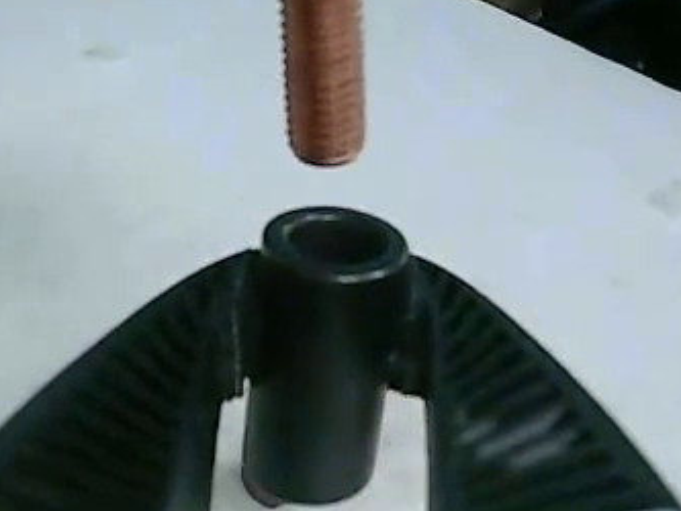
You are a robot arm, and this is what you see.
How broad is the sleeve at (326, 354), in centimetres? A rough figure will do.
2 cm.
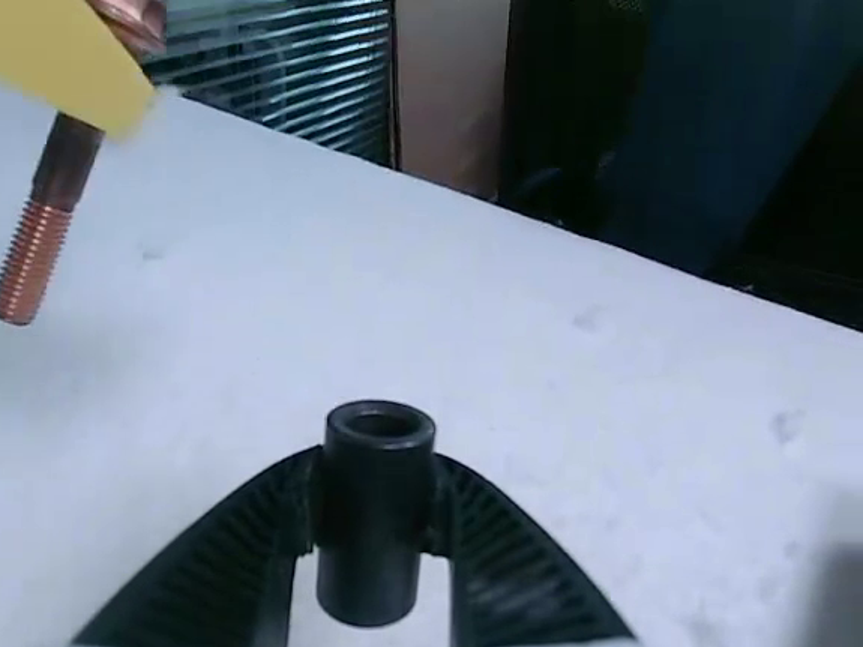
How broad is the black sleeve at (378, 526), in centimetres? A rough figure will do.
2 cm.
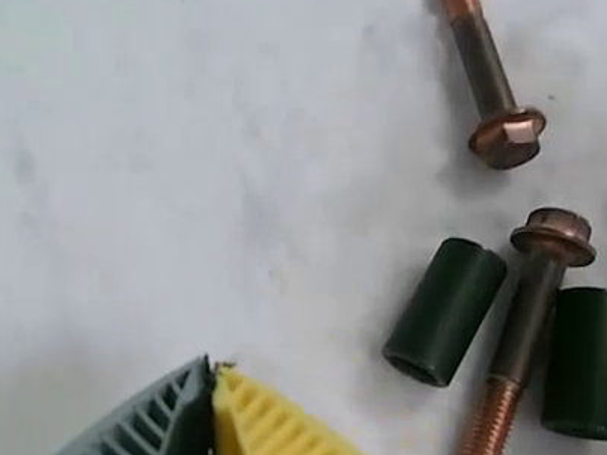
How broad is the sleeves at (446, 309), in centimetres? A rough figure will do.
2 cm.
